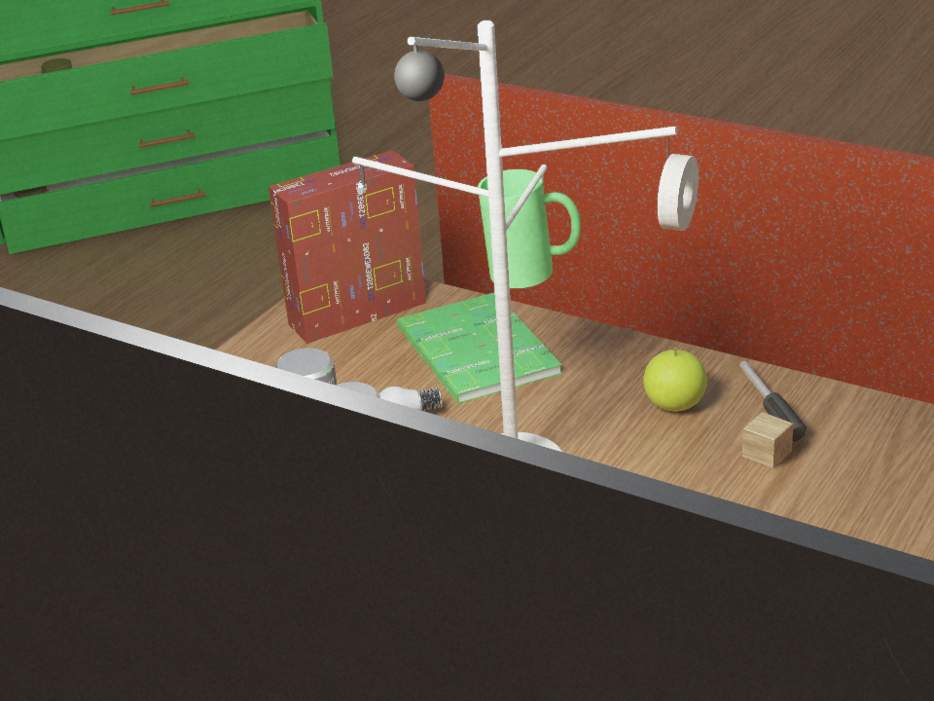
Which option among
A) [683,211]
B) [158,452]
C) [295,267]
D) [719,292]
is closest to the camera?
[158,452]

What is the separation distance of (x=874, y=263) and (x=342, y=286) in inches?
27.45

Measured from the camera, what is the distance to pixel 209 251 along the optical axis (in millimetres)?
3609

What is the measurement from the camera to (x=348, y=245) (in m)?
1.956

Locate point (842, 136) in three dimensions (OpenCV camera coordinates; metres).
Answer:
(0.938, -0.534, 3.914)

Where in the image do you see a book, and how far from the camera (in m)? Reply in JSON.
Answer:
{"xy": [473, 348], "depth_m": 1.930}

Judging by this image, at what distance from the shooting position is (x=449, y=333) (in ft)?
6.441

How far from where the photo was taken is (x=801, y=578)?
902 mm

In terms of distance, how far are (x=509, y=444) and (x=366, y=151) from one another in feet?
10.171

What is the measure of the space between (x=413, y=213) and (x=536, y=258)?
333 millimetres

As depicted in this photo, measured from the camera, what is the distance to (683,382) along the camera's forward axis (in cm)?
176.7

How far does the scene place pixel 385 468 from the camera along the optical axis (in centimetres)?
104.8

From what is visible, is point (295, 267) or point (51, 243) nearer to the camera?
point (295, 267)

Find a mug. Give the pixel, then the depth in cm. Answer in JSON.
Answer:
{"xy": [527, 229], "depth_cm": 167.2}

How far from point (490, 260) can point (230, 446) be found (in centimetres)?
63.8

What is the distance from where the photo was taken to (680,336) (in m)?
2.284

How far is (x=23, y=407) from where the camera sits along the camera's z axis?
1.244m

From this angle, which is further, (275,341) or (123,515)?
(275,341)

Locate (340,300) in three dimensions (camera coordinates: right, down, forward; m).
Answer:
(-0.161, -0.064, 1.986)
